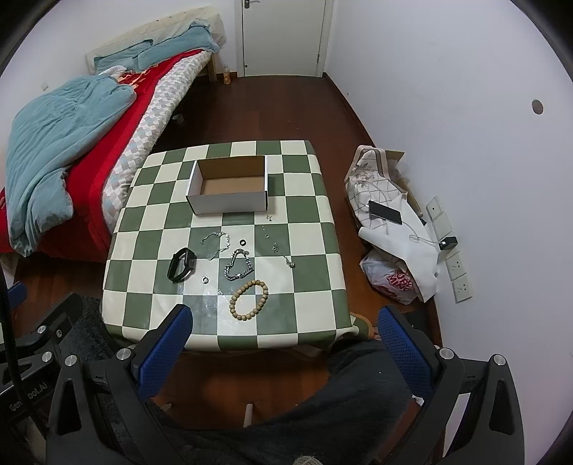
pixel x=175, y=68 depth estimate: 1.02 metres
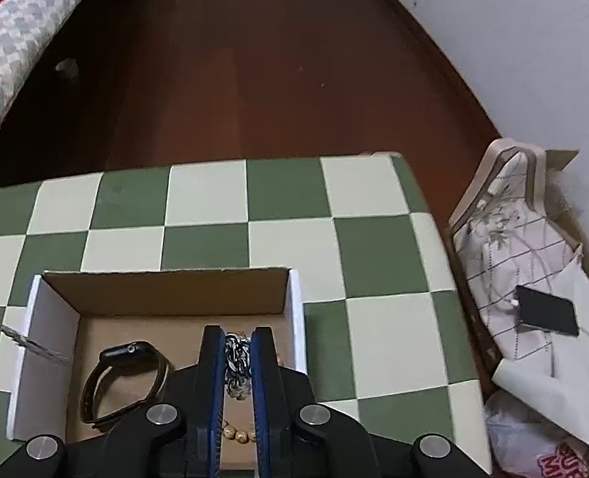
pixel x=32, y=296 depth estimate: 0.22 metres
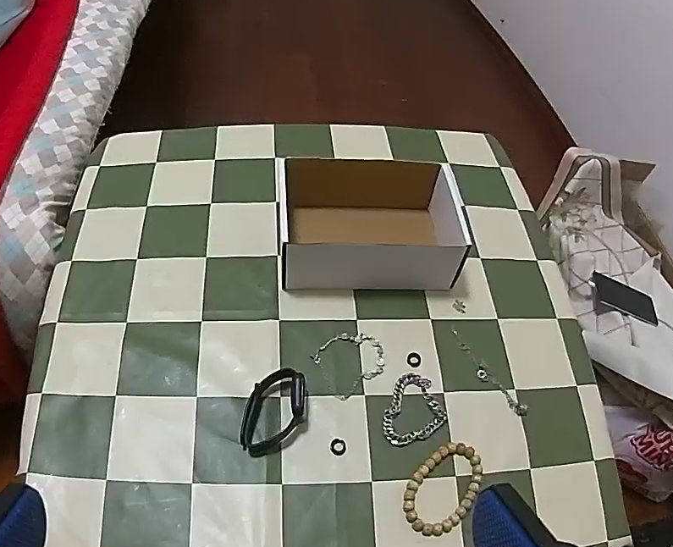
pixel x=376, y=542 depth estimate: 0.39 metres
